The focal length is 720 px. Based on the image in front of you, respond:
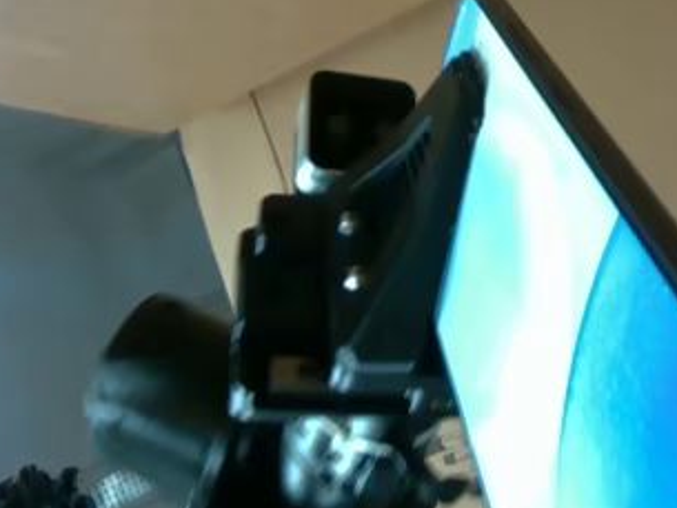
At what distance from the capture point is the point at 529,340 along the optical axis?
14.0cm

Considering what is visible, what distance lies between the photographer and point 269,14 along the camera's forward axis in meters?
0.76

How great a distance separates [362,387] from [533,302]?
0.09m

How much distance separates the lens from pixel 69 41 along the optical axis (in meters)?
0.68

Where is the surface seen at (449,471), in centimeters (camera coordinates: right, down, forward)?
(4.5, 8.6, 28.3)

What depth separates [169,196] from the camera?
2854 mm

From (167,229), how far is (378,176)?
8.754ft

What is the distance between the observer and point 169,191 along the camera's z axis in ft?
9.38

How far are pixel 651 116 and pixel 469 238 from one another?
28.30 inches

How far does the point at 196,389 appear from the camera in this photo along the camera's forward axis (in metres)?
0.29

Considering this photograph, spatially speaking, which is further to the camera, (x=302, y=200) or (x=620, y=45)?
(x=620, y=45)

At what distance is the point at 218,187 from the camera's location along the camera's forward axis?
1009mm

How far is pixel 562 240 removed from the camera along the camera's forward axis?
12.7cm

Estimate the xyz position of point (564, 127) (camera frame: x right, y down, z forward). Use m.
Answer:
(0.042, -0.023, 0.128)

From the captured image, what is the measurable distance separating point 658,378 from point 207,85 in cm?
82.6

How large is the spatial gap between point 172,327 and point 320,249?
0.09 meters

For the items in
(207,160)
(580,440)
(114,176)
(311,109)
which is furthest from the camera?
(114,176)

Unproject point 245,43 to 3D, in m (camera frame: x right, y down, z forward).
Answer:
(-0.098, -0.229, 0.800)

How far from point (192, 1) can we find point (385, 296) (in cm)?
56.0

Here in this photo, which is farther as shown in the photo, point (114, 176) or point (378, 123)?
point (114, 176)

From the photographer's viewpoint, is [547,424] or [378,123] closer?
[547,424]

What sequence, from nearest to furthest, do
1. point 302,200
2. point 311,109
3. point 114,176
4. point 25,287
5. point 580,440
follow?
point 580,440
point 302,200
point 311,109
point 25,287
point 114,176

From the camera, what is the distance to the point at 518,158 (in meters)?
0.15
